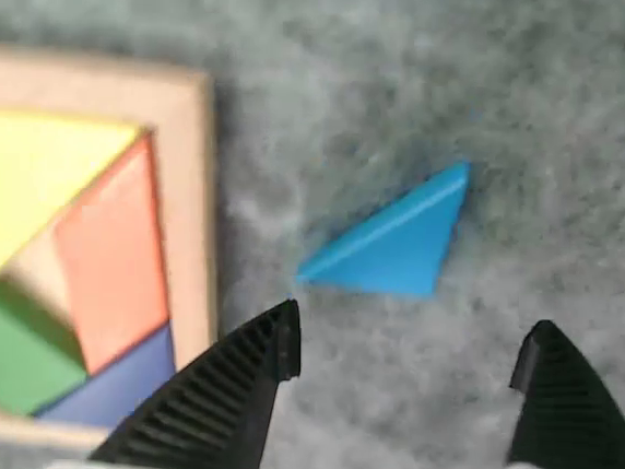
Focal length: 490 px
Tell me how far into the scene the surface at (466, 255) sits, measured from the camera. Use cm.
Approximately 12.5 centimeters.
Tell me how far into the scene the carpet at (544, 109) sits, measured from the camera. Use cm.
Approximately 10.5 centimeters.
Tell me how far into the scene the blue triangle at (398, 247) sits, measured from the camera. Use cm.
Approximately 11.6 centimeters.
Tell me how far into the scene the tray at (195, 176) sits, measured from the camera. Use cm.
Approximately 10.9 centimeters.
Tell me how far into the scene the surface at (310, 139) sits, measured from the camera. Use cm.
Approximately 11.2 centimeters.
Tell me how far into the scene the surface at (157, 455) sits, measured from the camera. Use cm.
Approximately 8.0 centimeters.
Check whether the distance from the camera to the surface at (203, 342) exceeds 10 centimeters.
yep
